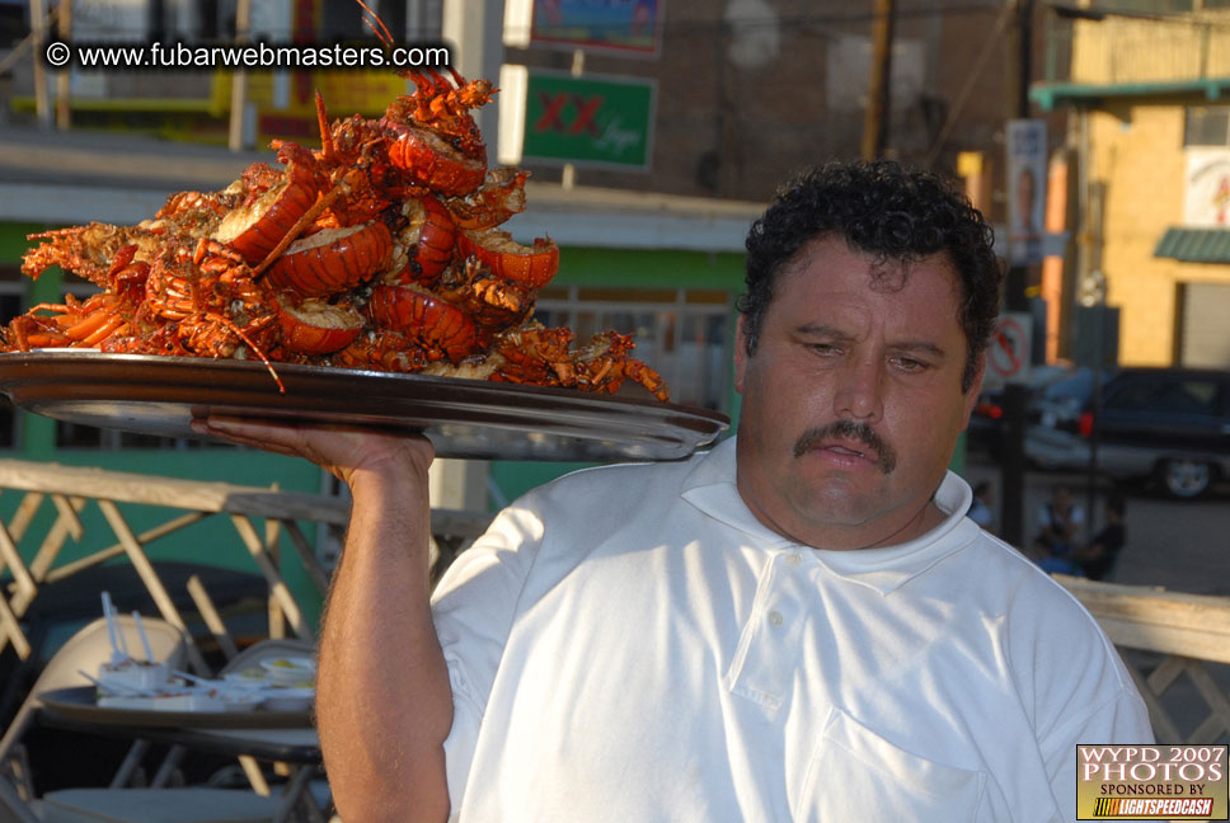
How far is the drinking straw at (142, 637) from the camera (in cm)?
471.7
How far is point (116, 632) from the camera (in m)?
4.668
